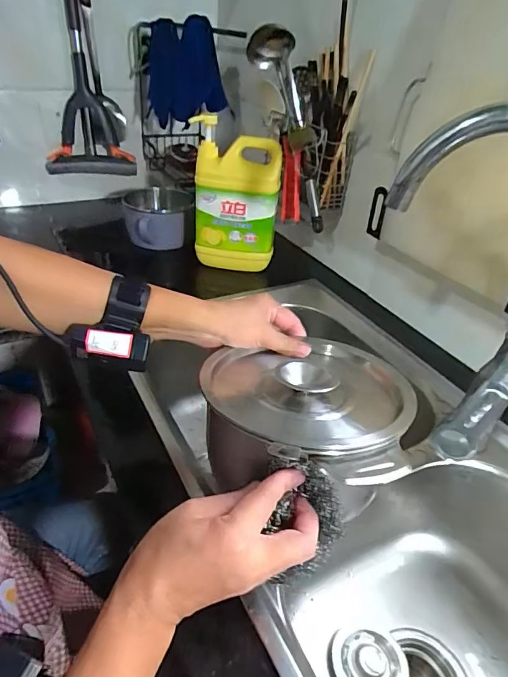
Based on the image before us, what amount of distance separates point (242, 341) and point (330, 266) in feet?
1.618

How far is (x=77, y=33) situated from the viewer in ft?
2.910

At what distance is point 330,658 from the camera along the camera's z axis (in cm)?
46.4

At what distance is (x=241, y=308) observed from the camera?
44.9 centimetres

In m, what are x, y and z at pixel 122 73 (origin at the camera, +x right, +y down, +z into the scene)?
(-0.287, -0.572, 1.003)

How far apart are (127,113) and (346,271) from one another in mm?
643

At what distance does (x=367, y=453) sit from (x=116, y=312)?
0.259m

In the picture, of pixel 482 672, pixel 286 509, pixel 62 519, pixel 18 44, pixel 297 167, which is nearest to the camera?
pixel 286 509

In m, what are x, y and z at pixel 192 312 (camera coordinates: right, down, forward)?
(-0.061, -0.024, 0.433)

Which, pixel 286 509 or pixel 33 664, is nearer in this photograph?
pixel 33 664

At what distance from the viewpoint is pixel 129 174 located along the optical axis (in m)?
1.049

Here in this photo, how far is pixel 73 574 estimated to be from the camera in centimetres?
58.8

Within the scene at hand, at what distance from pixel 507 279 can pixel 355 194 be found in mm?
319

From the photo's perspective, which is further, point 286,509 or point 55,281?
point 55,281

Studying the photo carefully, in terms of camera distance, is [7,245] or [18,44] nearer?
[7,245]

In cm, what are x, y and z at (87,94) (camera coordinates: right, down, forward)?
(-35.3, -51.1, 96.5)

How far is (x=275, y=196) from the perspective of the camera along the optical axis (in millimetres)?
768

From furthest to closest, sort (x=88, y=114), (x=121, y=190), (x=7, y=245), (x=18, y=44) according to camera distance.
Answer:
(x=121, y=190) → (x=88, y=114) → (x=18, y=44) → (x=7, y=245)

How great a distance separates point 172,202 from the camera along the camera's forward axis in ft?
3.098

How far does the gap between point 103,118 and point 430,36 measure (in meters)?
0.667

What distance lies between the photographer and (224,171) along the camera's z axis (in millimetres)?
751

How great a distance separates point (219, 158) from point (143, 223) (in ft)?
0.662

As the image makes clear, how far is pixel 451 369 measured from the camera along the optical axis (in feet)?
2.062
